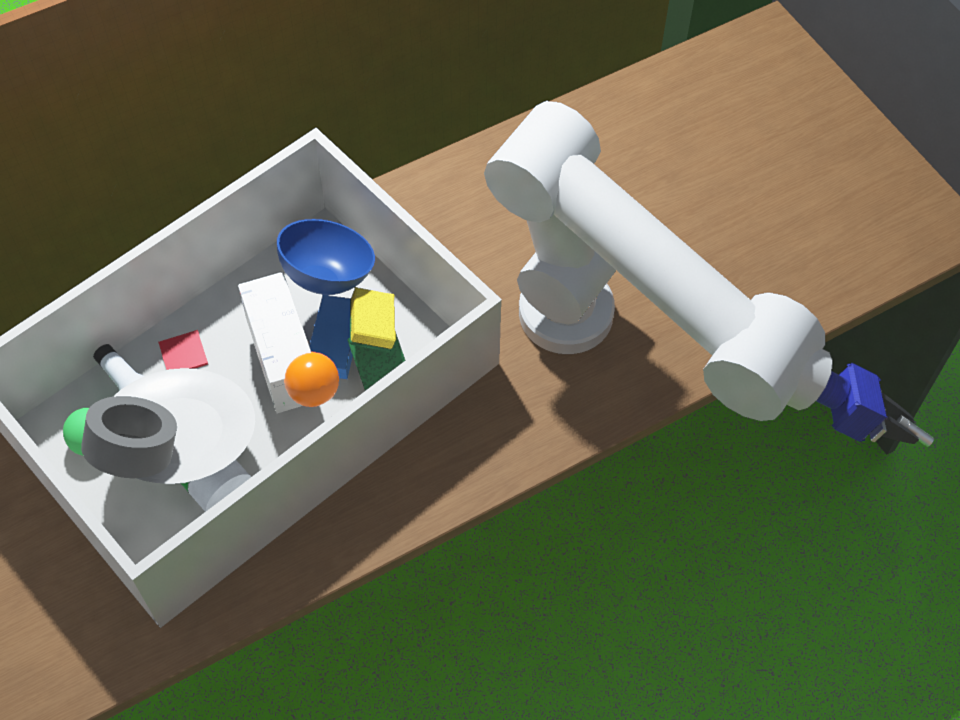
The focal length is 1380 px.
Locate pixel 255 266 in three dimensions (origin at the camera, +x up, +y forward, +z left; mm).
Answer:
(142, 2085, 340)

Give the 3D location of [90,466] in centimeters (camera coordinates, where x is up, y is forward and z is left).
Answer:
(-14.8, 191.3, 54.1)

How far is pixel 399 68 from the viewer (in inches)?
97.82

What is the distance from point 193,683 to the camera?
2487 mm

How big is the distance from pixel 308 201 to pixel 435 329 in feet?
0.936

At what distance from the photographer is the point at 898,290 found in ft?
6.795

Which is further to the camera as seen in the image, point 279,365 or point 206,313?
point 206,313

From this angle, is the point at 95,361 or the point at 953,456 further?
the point at 953,456

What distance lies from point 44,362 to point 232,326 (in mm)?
274

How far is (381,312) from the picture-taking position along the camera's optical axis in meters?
1.900

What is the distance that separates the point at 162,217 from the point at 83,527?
836 millimetres

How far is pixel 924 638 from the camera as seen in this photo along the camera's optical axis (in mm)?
2536

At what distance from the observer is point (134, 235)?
246.6cm

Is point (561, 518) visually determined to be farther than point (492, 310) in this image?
Yes

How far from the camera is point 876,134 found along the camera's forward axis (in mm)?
2224

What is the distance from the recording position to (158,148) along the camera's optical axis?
7.625 feet

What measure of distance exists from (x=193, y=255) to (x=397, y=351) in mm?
333
